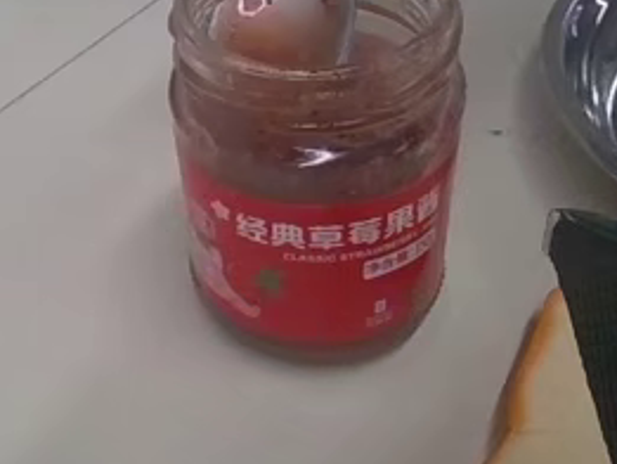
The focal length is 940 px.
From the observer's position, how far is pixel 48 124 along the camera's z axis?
26.8 cm

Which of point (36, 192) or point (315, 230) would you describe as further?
point (36, 192)

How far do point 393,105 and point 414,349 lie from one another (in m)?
0.07

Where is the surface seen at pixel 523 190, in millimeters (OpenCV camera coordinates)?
(54, -11, 249)

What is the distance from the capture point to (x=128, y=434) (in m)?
0.20

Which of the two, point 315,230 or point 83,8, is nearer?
point 315,230

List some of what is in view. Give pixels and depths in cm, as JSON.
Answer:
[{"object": "jam", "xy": [317, 147], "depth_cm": 17.1}]

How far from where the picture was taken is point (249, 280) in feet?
0.64

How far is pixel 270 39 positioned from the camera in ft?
0.56

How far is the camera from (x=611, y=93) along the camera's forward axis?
0.867 ft

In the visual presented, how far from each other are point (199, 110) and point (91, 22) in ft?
0.49

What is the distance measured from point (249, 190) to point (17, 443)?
76 mm

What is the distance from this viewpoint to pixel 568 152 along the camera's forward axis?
0.26 meters

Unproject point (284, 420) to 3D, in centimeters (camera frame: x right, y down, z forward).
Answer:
(-0.6, 4.0, 20.3)

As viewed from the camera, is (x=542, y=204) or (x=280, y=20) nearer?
(x=280, y=20)

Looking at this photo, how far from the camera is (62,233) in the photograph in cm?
23.8

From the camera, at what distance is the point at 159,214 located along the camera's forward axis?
243mm

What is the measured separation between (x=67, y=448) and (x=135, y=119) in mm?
107
